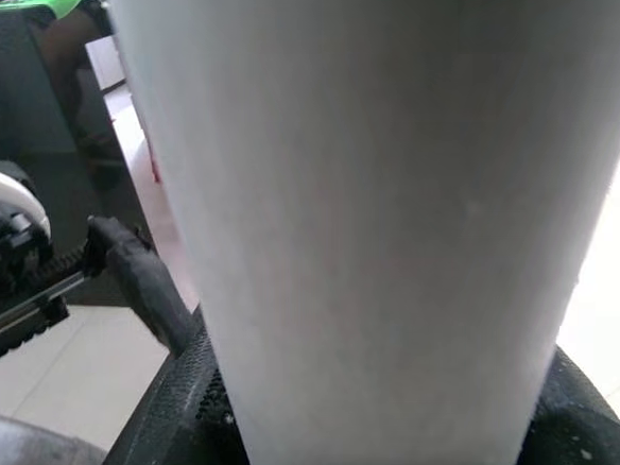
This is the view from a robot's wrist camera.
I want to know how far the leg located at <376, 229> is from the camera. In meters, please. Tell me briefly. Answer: Looking through the camera, the leg located at <376, 229> is about 0.042 m away.
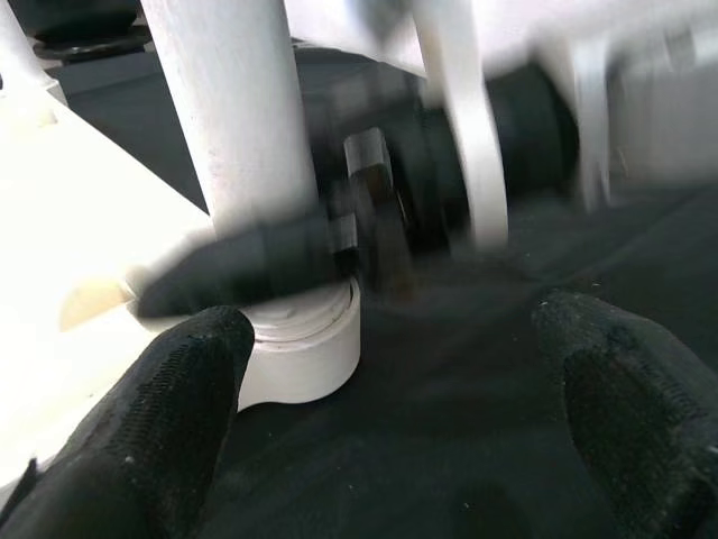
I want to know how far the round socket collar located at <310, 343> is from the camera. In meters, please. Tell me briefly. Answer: Looking through the camera, the round socket collar located at <310, 343> is about 0.194 m away.
